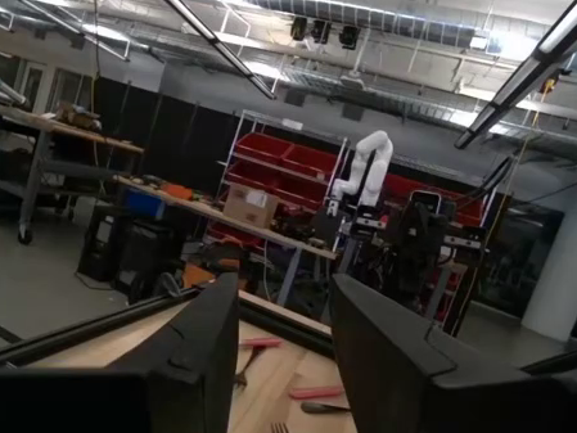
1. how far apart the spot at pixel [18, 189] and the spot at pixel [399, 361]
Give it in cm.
Approx. 393.3cm
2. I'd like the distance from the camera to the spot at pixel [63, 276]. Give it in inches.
Approx. 112.9in
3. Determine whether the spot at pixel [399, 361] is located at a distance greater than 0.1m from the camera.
No
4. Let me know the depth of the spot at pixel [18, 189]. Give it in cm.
Approx. 327.8cm
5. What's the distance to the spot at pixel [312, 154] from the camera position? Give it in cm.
Approx. 423.9cm
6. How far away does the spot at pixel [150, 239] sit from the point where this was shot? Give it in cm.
Approx. 293.3cm
